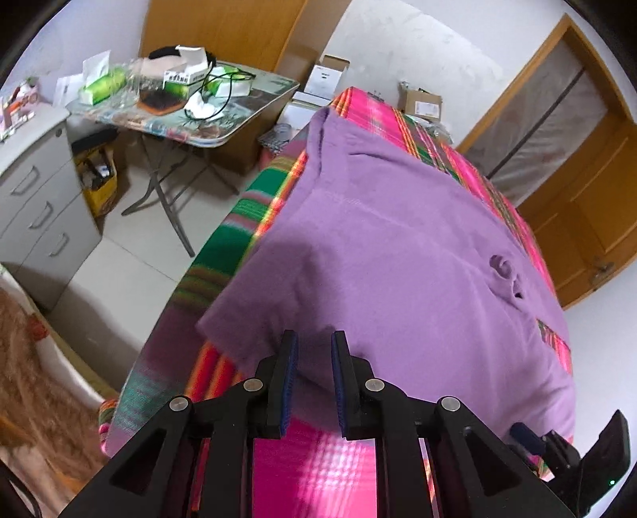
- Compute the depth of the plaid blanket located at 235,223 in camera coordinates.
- About 15.7 centimeters.
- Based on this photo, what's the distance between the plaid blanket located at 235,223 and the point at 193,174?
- About 113.2 centimeters.
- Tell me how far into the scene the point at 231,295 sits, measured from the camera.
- About 11.8 centimeters.
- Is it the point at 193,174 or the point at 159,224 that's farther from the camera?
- The point at 193,174.
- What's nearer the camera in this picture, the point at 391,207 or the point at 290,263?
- The point at 290,263.
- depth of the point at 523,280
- About 24.7 centimeters.
